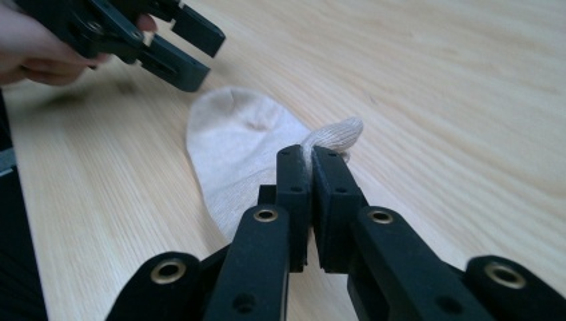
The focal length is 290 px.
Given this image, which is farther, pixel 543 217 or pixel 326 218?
pixel 543 217

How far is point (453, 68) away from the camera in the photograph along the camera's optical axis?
0.252 m

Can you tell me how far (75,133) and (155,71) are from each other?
9.3 cm

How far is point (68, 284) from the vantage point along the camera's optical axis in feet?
0.498

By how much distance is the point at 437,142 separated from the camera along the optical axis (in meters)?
0.199

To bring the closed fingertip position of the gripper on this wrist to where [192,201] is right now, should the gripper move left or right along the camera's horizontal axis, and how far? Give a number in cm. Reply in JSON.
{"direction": "left", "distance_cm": 6.4}

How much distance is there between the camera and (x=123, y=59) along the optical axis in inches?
7.25

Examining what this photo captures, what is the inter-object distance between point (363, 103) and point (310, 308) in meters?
0.155

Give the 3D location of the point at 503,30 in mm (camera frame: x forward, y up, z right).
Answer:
(288, 130, 221)

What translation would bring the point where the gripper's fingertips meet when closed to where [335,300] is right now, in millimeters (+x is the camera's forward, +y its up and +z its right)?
(26, -61, 17)

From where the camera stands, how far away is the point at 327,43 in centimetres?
29.1

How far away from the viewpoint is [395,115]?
218 mm

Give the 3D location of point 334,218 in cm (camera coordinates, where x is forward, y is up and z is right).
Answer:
(7.7, -1.6, 1.4)

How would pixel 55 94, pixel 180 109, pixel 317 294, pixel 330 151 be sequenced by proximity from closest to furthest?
1. pixel 330 151
2. pixel 317 294
3. pixel 180 109
4. pixel 55 94

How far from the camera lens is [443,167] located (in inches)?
7.29

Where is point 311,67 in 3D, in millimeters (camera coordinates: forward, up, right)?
(265, 85, 27)

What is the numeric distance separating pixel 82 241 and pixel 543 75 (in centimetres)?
36.0

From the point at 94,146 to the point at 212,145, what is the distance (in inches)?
3.65

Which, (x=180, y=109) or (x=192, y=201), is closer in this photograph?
(x=192, y=201)

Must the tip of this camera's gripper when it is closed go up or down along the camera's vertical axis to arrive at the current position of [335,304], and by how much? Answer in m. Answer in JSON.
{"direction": "down", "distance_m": 0.062}

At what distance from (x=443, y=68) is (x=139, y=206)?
0.265 m

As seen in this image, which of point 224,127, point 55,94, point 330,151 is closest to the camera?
point 330,151

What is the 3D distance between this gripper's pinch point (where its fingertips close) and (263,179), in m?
0.059

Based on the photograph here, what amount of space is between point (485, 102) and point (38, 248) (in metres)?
0.317

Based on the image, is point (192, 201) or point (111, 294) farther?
point (192, 201)

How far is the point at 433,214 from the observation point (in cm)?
16.5

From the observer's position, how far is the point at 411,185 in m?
0.178
